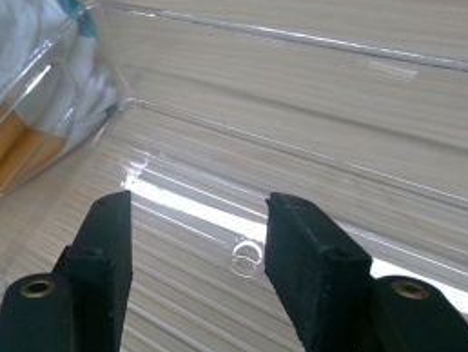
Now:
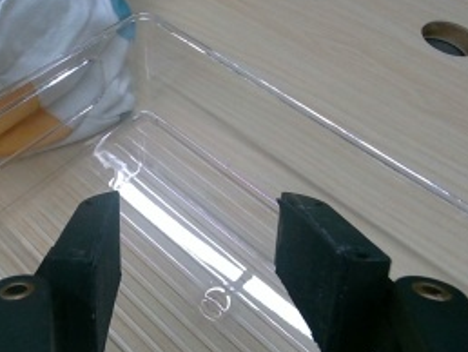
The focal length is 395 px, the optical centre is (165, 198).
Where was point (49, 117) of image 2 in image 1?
[37, 132]
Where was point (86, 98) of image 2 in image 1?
[66, 104]
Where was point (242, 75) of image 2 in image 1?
[215, 33]
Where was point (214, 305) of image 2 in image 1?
[246, 262]
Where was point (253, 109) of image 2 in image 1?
[235, 62]
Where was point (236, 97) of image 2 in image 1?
[215, 55]
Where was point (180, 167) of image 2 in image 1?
[178, 141]
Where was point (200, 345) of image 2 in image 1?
[243, 305]
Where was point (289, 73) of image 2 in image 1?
[262, 14]
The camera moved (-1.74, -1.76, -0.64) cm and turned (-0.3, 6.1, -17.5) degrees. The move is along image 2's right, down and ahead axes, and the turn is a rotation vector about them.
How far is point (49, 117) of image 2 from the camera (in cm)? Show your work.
Match in image 1: (37, 132)
Lens distortion: small
With the camera's turn undone = (37, 132) rotated by (0.3, -6.1, 17.5) degrees = (17, 84)
Shift in y = 84 - 117 = -33 px
Pixels from centre = 84 - 198 = -114 px
Depth = (focal length * move down - pixels from centre * move ahead) / shift = (395 * (-1.76) - (-114) * (-0.64)) / (-33) = (-695.2 - 72.96) / (-33) = -768.16 / (-33) = 23.3 cm
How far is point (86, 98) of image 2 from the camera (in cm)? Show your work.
Match in image 1: (66, 104)
Lens distortion: small
With the camera's turn undone = (66, 104) rotated by (0.3, -6.1, 17.5) degrees = (55, 66)
Shift in y = 66 - 98 = -32 px
Pixels from centre = 66 - 198 = -132 px
Depth = (focal length * move down - pixels from centre * move ahead) / shift = (395 * (-1.76) - (-132) * (-0.64)) / (-32) = (-695.2 - 84.48) / (-32) = -779.68 / (-32) = 24.4 cm
